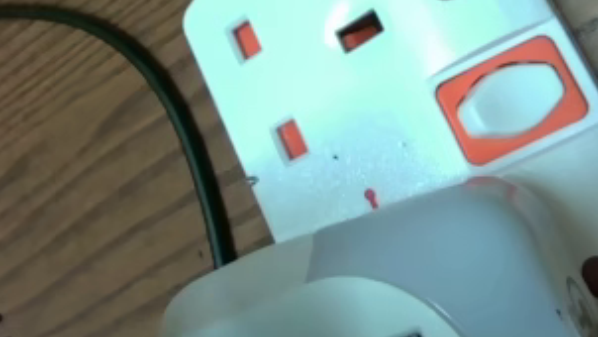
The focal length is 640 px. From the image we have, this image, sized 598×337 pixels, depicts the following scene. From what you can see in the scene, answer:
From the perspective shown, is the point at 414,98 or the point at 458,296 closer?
the point at 458,296

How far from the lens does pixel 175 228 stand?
0.174m

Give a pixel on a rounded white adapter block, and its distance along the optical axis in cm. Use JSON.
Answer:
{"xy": [367, 324], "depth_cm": 8.4}

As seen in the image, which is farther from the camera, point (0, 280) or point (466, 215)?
point (0, 280)

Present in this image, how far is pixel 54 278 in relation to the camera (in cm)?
19.8

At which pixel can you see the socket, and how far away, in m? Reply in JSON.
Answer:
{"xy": [357, 84], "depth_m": 0.117}

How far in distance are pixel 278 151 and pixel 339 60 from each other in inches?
0.86

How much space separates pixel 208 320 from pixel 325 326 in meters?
0.020

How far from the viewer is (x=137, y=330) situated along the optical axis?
0.602 ft

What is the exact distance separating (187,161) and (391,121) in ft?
0.237

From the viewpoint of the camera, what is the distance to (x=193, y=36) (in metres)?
0.133

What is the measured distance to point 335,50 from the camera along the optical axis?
119mm

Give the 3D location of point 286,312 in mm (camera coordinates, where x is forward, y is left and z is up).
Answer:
(89, 2, -19)

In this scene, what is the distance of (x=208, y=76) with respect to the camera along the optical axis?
0.132 m

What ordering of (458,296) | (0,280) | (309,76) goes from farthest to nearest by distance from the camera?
(0,280) > (309,76) > (458,296)

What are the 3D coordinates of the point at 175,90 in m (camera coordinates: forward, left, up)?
(0.169, 0.033, 0.021)

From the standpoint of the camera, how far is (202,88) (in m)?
0.165

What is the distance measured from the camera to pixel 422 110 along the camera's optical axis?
11.2 cm

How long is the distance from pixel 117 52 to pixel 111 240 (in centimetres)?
5.3
